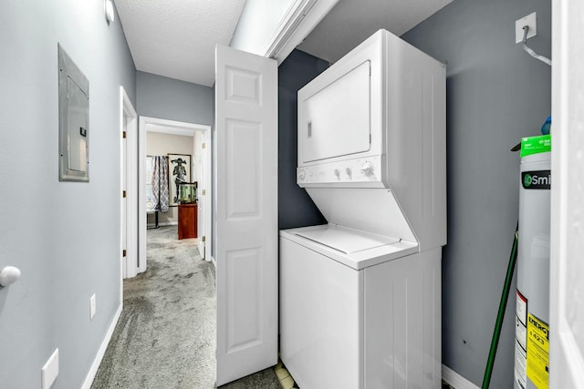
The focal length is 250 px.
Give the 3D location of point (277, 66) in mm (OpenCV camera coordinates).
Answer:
(-99, -895, 1766)

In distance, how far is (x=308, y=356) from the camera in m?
1.44

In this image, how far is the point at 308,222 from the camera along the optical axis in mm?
2045

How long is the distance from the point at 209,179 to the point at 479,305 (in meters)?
3.54

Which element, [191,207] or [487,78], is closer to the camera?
[487,78]

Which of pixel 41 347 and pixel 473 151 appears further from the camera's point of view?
pixel 473 151

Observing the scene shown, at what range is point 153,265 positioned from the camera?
378cm

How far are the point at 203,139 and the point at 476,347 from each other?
4037 millimetres

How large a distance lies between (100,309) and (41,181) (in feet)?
4.02

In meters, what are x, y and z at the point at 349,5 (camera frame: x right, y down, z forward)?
(0.36, -1.19, 1.59)

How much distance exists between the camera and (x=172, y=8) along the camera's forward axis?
2.20 meters

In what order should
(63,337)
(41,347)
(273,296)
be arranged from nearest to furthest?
1. (41,347)
2. (63,337)
3. (273,296)

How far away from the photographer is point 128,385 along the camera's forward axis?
1.55m

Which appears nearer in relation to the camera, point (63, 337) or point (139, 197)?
point (63, 337)

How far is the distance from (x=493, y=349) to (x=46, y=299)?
2014 mm

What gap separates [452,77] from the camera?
1572 mm

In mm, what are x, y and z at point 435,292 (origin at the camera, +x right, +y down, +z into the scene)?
(829, 569, 1454)

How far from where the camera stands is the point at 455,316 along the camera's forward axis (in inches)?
61.3

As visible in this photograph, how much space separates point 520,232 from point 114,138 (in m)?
2.83

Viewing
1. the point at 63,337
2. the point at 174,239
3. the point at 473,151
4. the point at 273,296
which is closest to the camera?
the point at 63,337

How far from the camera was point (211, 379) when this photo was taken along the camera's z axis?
5.27 ft

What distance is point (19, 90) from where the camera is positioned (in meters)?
0.89

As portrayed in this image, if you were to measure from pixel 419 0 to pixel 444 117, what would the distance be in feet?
2.40
